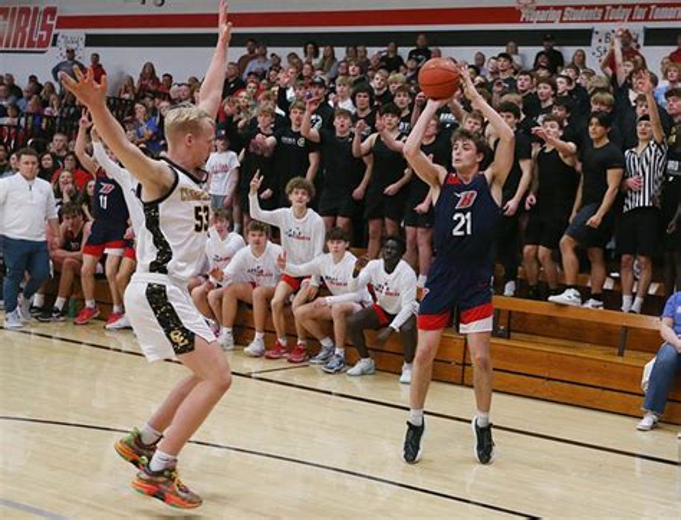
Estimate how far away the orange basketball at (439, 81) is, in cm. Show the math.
Endpoints: (439, 57), (439, 100)
Physical size: about 27.2 cm
Size in the image = 100 - 57 = 43 px
Focal length: about 1020 px
Distance = focal length * physical size / size in the image = 1020 * 27.2 / 43 = 645.2 cm
